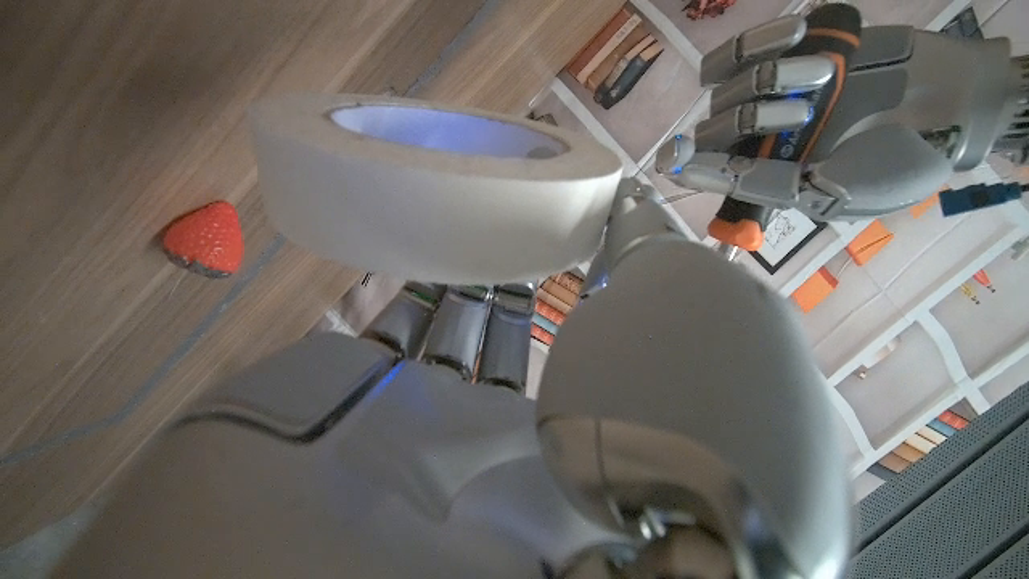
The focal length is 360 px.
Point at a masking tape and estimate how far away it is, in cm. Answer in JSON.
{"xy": [436, 179], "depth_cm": 7.4}
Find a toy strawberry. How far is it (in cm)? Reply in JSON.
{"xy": [203, 240], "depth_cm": 23.4}
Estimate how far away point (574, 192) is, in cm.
8.7
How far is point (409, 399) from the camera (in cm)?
6.7
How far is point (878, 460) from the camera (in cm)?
60.8
